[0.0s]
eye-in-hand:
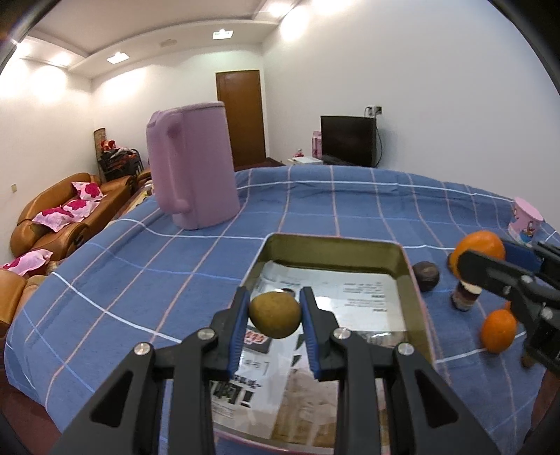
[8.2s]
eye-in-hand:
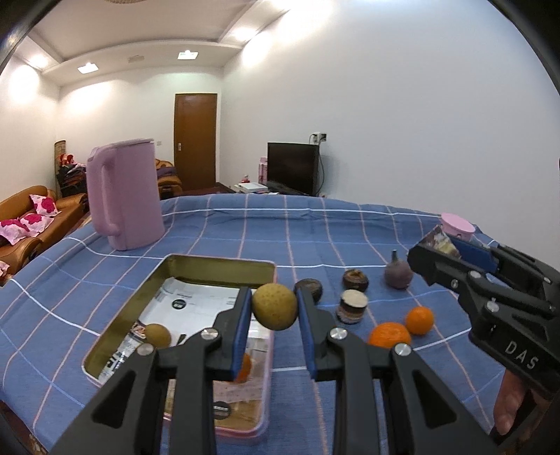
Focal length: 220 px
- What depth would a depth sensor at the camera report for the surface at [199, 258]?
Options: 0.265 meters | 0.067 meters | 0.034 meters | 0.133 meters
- 0.265 meters
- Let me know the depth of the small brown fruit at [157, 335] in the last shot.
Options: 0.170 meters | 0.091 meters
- 0.170 meters
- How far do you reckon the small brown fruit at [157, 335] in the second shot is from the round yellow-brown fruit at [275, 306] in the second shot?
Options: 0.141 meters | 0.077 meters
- 0.141 meters
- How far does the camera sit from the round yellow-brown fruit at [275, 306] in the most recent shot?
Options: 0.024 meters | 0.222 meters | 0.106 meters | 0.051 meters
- 0.106 meters
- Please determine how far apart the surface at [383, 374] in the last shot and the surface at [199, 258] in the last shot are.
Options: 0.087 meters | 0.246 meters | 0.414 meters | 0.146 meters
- 0.246 meters
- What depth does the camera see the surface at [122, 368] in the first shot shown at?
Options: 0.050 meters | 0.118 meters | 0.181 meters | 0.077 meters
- 0.050 meters
